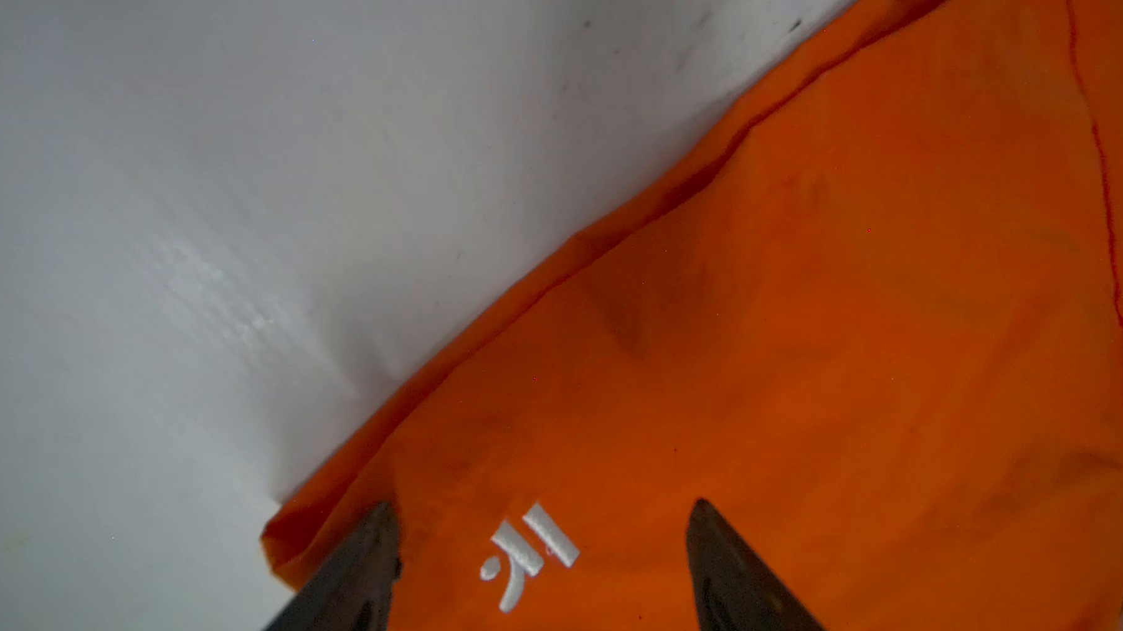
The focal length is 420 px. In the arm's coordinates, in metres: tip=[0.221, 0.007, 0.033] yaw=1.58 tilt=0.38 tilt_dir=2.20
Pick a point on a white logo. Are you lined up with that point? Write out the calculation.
White logo: at (530, 555)
Going straight down, the gripper lands at: (509, 455)
Gap right in the picture ≈ 0.007 m
Gap up in the picture ≈ -0.034 m
Picture right, in the arm's axes = (cos(yaw), sin(yaw)) = (cos(1.58), sin(1.58)) = (-0.009, 1.000)
Picture up, in the arm's axes = (-sin(yaw), cos(yaw)) = (-1.000, -0.009)
Move = gap right * picture right + gap up * picture up = 0.007 * (-0.009, 1.000) + (-0.034) * (-1.000, -0.009) = (0.034, 0.007) m
Goal = tip + move = (0.221, 0.007) + (0.034, 0.007) = (0.255, 0.014) m
Length of the move = sqrt(0.034^2 + 0.007^2) = 0.035 m
Lined up (within 0.02 m)? 0.035 >= 0.02, so no
